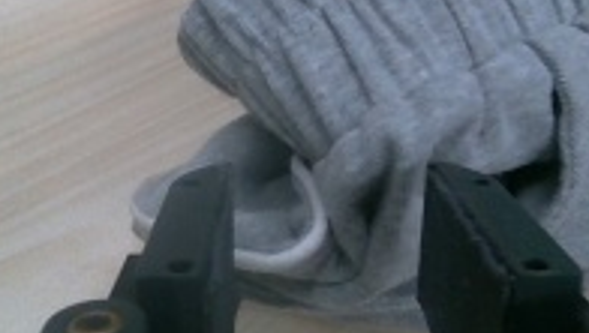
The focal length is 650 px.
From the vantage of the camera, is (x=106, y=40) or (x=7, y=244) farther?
(x=106, y=40)

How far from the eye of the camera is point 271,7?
4.82 inches

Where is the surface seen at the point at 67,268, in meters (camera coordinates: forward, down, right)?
(0.179, 0.029, -0.063)

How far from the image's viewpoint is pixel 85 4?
0.742ft

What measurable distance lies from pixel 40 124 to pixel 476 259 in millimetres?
157

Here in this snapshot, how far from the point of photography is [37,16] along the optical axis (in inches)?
8.58

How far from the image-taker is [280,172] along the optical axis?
0.149 m

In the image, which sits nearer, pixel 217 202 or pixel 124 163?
pixel 217 202

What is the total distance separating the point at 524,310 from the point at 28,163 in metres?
0.158

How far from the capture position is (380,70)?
0.393ft

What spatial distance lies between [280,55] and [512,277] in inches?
2.46

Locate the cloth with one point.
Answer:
(488, 43)

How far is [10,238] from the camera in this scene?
0.585 feet

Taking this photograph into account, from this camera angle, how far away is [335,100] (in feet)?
0.383

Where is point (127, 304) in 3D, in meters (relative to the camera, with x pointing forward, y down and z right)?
(0.072, 0.015, -0.019)

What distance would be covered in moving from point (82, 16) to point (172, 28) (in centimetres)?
3.1

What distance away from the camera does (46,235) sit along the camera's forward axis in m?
0.181

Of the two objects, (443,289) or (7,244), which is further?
(7,244)
